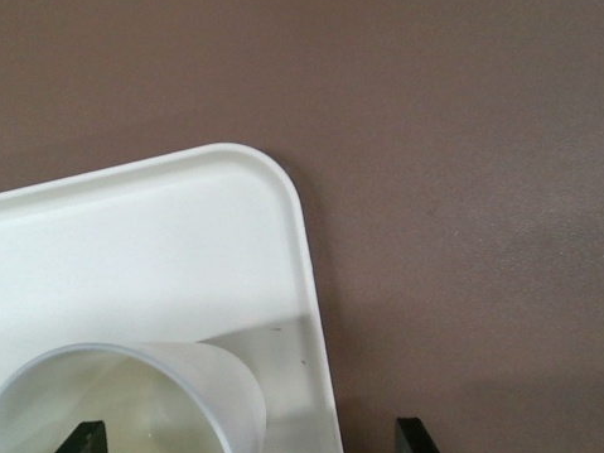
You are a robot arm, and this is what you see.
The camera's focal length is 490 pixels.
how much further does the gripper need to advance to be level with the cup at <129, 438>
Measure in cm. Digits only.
3.0
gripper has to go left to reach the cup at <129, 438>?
Yes.
